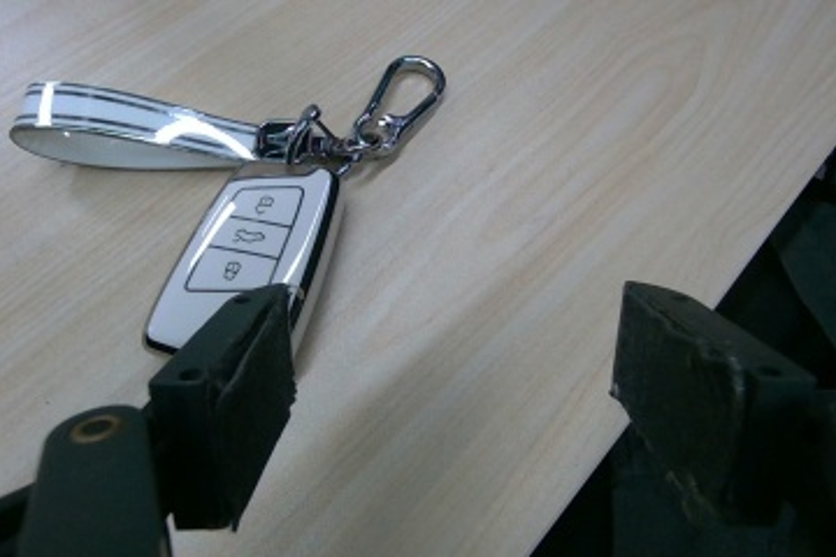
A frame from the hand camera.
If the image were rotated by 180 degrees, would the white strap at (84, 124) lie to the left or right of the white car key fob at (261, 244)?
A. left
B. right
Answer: B
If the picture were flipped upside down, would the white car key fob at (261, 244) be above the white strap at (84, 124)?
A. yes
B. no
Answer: A
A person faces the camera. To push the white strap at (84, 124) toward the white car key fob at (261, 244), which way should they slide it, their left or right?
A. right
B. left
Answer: B
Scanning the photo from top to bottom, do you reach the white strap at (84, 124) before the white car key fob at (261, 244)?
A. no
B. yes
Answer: B
